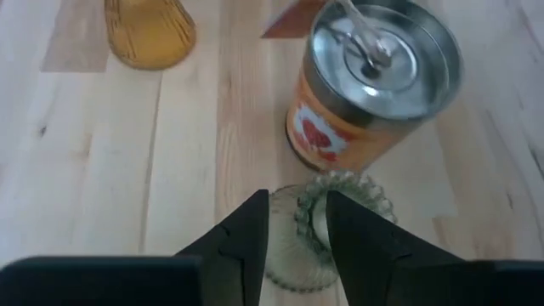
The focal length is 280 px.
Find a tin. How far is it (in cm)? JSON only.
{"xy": [359, 106], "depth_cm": 11.8}
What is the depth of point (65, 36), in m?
0.22
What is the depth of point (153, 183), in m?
0.18
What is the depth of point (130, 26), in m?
0.19
